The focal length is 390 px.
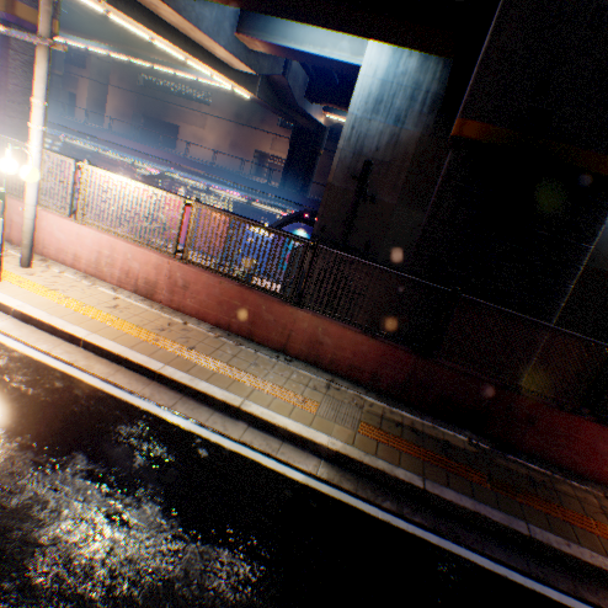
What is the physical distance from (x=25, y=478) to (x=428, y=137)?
16.6 m

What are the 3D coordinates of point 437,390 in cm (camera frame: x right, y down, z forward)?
(234, 151, 695)

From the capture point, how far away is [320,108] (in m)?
31.7

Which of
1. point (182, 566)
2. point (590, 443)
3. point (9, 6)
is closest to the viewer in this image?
point (182, 566)

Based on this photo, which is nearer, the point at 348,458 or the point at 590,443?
the point at 348,458

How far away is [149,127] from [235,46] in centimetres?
4557

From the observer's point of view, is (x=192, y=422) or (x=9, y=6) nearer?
(x=192, y=422)

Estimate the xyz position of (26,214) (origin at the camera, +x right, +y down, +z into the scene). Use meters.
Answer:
(-5.33, -1.73, 7.56)

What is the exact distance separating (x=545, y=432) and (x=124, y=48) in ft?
125

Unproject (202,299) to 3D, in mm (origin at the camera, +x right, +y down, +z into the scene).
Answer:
(-2003, -102, 7785)

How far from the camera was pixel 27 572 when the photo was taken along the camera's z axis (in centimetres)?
335

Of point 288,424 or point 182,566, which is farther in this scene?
point 288,424

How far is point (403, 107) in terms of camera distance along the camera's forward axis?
624 inches

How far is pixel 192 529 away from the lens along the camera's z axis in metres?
4.09

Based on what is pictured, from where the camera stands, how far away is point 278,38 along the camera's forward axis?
1651cm

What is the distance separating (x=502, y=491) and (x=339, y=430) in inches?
96.8

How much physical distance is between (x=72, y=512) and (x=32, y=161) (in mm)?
5681

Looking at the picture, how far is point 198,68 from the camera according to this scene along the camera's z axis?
61.6 ft

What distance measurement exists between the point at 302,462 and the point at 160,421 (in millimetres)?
1979

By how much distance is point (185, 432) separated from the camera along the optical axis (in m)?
5.31

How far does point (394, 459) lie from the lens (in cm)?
569

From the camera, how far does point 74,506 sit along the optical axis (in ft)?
13.0

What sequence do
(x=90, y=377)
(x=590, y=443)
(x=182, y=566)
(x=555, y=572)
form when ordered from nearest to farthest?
(x=182, y=566), (x=555, y=572), (x=90, y=377), (x=590, y=443)
